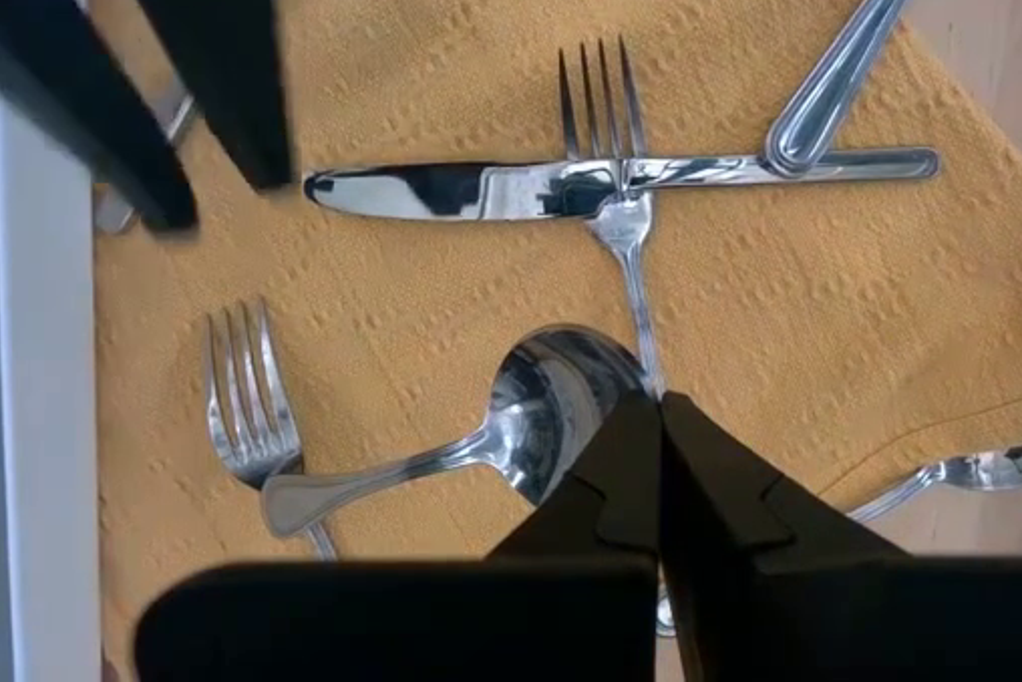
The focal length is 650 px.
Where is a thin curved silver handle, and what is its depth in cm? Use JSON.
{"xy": [803, 129], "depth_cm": 22.6}
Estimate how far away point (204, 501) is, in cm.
23.9
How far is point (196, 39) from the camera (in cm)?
11.0
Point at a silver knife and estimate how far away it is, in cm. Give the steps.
Location: (455, 192)
Endpoints: (309, 197), (932, 176)
Span in pixels = sqrt((932 - 309)^2 + (197 - 176)^2) = 623 px
True span: about 21.9 cm
Depth = focal length * true span / span in pixels = 650 * 21.9 / 623 = 22.8 cm
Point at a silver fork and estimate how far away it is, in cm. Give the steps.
Location: (258, 453)
Endpoints: (222, 313), (265, 479)
Span in pixels = sqrt((265 - 222)^2 + (479 - 313)^2) = 171 px
True span: about 6.1 cm
Depth = focal length * true span / span in pixels = 650 * 6.1 / 171 = 23.2 cm
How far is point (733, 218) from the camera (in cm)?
23.1
